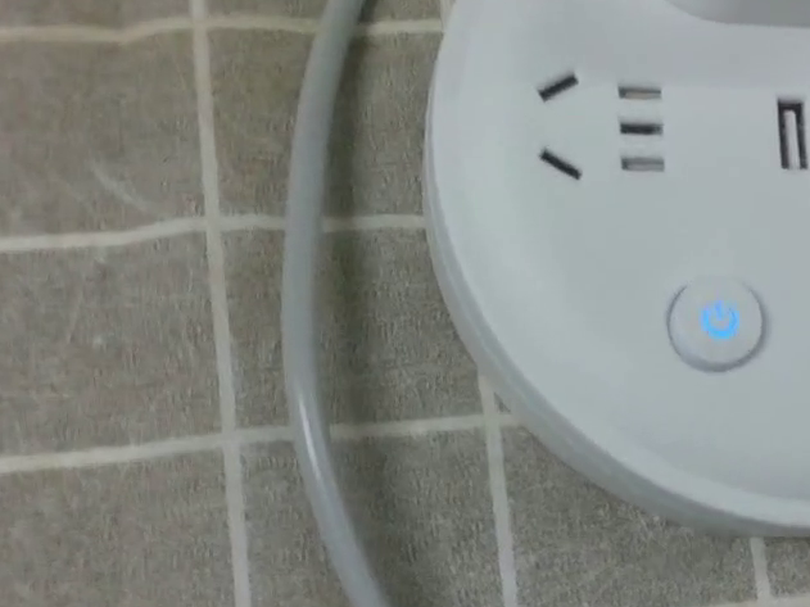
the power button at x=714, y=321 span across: 0.016 m
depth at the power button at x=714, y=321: 0.196 m
